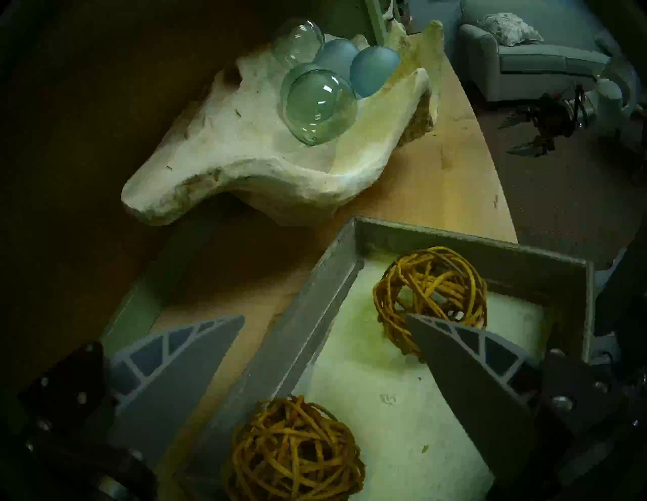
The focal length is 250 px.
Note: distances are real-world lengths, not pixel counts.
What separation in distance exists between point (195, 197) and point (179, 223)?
260 mm

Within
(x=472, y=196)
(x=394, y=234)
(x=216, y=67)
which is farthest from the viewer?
(x=216, y=67)

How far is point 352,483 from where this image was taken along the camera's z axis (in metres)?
0.12

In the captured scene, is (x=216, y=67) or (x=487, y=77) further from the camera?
(x=487, y=77)

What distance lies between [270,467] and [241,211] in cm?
38.5

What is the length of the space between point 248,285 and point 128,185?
0.565 feet

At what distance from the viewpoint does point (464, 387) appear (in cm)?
6.9

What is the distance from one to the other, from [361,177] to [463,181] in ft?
0.59

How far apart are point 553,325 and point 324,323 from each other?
0.631 ft

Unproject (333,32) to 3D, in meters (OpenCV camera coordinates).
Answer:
(0.027, -0.544, 0.533)

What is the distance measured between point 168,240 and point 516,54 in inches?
94.54

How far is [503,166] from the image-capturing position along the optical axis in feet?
4.44

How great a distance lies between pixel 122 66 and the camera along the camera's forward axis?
27.4 centimetres

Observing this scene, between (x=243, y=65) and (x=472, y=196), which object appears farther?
(x=243, y=65)

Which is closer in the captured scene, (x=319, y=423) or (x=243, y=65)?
(x=319, y=423)

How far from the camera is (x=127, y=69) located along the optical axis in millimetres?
282

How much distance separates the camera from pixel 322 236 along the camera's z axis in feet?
1.05

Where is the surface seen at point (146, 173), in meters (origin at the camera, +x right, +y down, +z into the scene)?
(-0.170, -0.076, 0.216)

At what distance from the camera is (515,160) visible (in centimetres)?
134.3

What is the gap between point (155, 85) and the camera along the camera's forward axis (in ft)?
1.08

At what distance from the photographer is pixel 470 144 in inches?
13.51

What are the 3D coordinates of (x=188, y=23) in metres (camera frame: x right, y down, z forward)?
(-0.250, -0.427, 0.358)

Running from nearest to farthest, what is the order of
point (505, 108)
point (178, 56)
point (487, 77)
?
1. point (178, 56)
2. point (487, 77)
3. point (505, 108)
